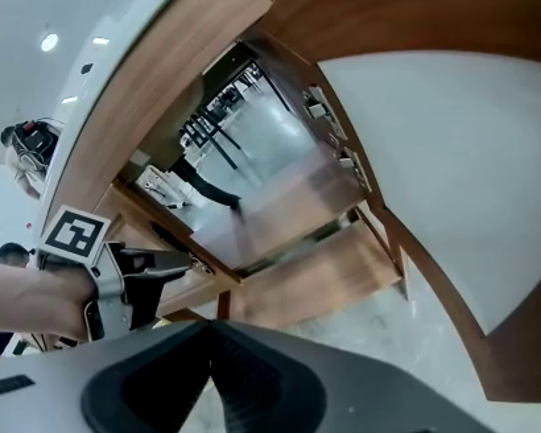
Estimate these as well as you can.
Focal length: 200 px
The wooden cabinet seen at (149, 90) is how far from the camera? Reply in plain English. Relative to the camera, the wooden cabinet seen at (149, 90) sits at a depth of 16.3 cm.
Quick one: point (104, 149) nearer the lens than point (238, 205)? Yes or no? Yes
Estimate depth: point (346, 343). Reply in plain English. Point (346, 343) is at a depth of 53.0 cm.
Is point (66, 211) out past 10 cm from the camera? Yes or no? Yes
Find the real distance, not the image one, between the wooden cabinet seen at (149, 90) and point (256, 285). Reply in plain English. Going straight from the wooden cabinet seen at (149, 90) to point (256, 285) covers 66.2 cm.
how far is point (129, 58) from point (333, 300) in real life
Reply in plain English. Point (333, 300) and point (129, 58) sit about 61.5 cm from each other.
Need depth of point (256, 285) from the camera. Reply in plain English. Point (256, 285) appears at a camera distance of 69.7 cm.
